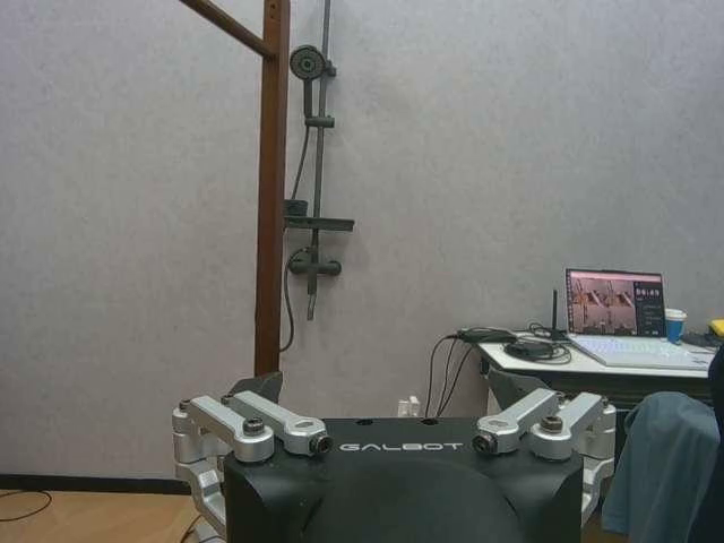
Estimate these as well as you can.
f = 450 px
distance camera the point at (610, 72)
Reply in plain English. The estimated depth of the point at (610, 72) from the camera is 1.67 metres.
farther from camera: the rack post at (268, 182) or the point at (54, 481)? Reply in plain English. Comparing how far the rack post at (268, 182) and the point at (54, 481) are from the camera, the farther is the point at (54, 481).
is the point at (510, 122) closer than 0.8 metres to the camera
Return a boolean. False
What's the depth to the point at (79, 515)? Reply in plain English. The point at (79, 515) sits 1.64 metres from the camera.
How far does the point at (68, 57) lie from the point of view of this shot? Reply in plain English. The depth at the point at (68, 57) is 1.63 metres.
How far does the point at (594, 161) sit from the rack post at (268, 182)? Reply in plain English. In the real scene, the rack post at (268, 182) and the point at (594, 161) are separated by 1.39 metres, point to point.
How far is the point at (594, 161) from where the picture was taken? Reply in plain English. The point at (594, 161) appears at a camera distance of 1.70 metres.
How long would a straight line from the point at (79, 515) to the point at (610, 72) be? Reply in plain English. A straight line from the point at (79, 515) to the point at (610, 72) would be 2.59 metres long.
